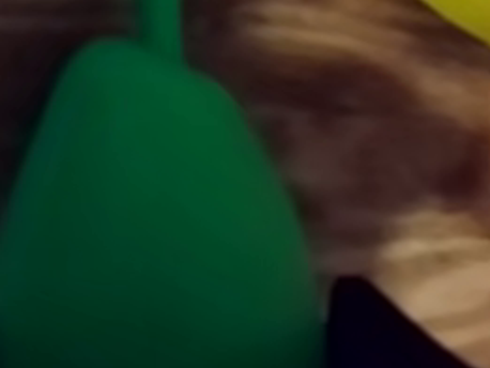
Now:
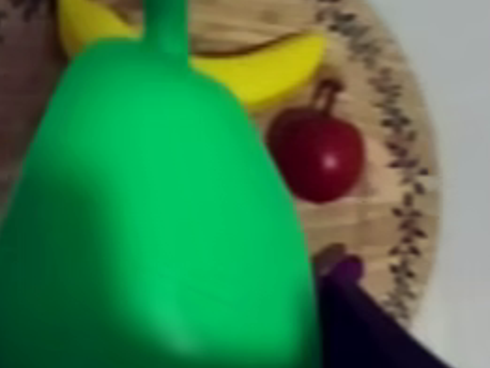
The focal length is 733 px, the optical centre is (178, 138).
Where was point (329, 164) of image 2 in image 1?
out of view
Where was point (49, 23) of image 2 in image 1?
out of view
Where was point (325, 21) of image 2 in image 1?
out of view
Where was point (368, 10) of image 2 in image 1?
out of view
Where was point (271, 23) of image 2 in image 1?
out of view
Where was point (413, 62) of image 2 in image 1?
out of view
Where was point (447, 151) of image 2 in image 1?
out of view
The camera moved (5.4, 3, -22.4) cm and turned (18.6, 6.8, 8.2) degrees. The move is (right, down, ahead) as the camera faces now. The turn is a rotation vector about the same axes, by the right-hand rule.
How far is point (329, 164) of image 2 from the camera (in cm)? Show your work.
Match in image 1: out of view, so can't triangulate
Estimated depth ≈ 35.9 cm
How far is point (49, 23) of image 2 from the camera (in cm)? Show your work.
Match in image 1: out of view, so can't triangulate
Estimated depth ≈ 35.3 cm
